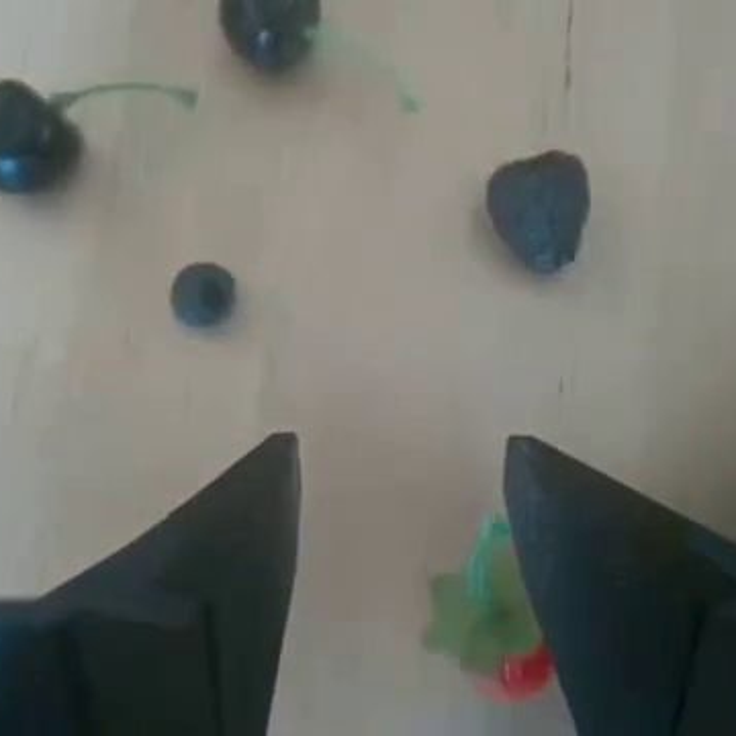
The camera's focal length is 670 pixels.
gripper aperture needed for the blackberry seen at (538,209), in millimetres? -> about 22 millimetres
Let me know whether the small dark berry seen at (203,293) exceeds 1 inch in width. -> no
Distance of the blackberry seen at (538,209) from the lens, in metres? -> about 0.150 metres
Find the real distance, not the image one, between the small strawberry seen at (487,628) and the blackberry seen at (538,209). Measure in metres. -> about 0.095 metres
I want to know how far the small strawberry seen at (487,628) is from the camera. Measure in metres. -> about 0.150 metres
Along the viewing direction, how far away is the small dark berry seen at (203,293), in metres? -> about 0.156 metres
